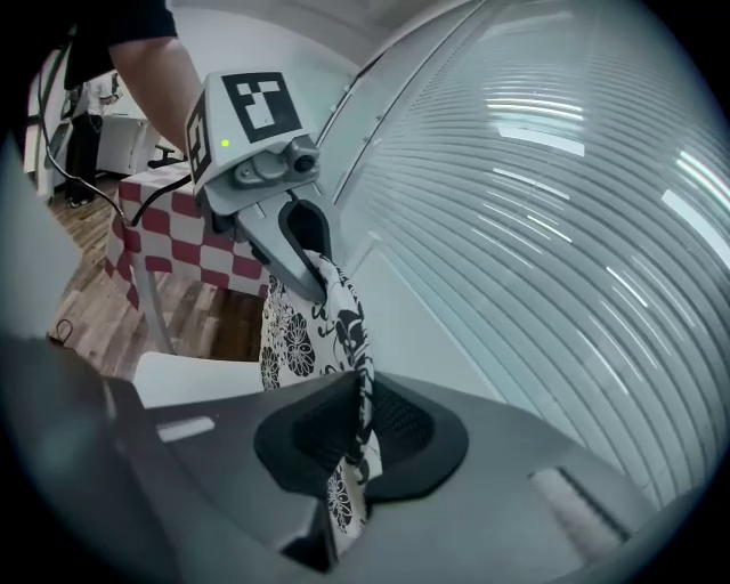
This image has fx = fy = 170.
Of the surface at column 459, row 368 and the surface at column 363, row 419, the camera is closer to the surface at column 363, row 419.
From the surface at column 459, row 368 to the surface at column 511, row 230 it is 18.3 cm.
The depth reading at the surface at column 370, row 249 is 27.2 cm.
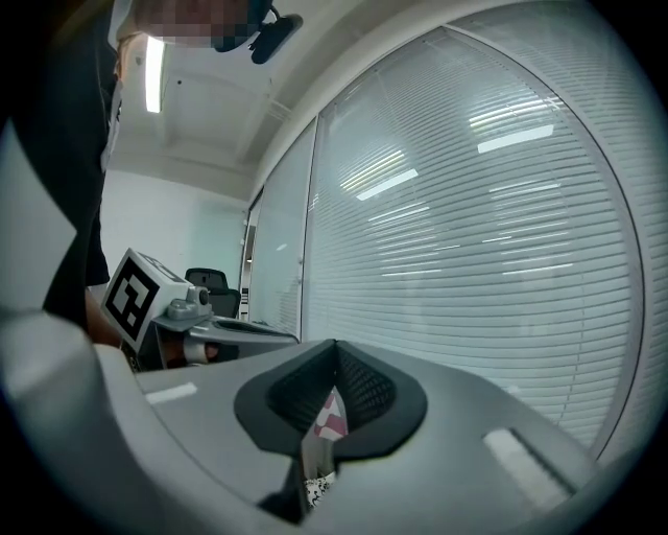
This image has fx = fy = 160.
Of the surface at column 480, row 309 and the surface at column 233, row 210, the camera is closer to the surface at column 480, row 309.
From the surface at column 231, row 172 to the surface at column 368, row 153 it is 304.6 cm.
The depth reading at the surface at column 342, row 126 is 72.4 cm.
